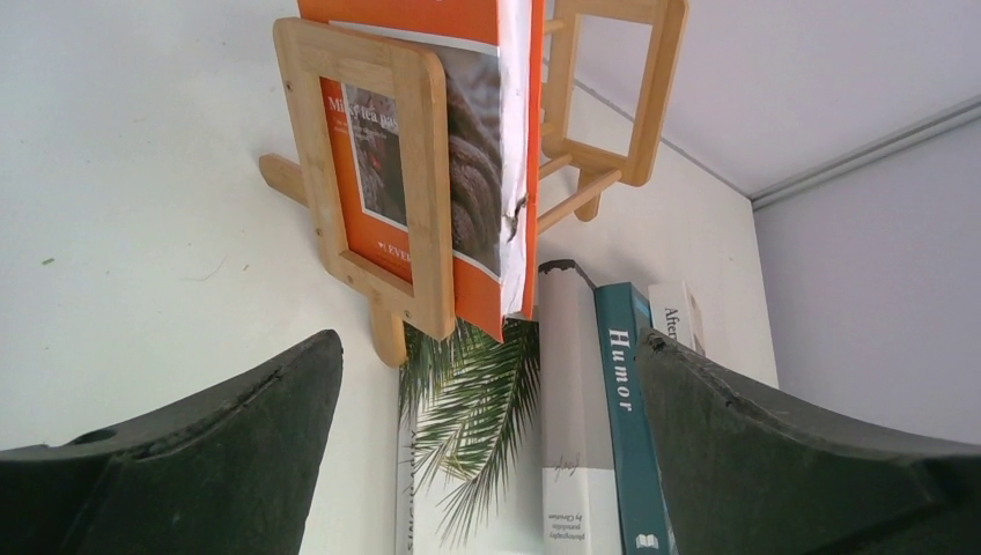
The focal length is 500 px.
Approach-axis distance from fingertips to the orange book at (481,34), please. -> approx. 15.9 cm
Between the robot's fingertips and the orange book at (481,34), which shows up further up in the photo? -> the orange book at (481,34)
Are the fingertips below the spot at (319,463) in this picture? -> no
